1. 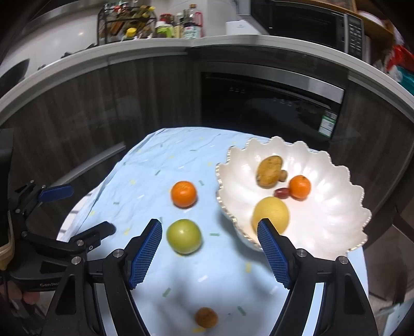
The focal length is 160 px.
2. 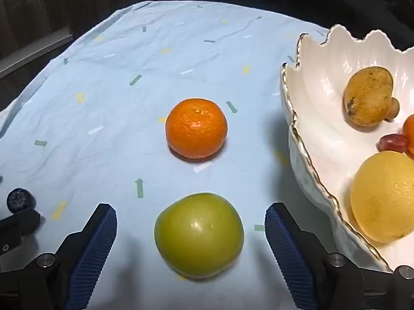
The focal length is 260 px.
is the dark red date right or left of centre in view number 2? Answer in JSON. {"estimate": "right"}
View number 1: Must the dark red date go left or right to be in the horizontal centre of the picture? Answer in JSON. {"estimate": "left"}
